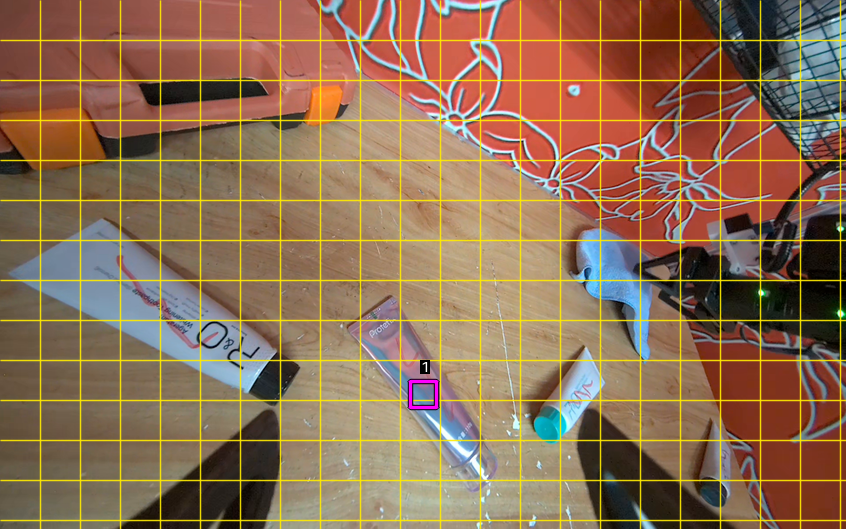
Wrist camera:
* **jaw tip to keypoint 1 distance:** 0.159 meters.
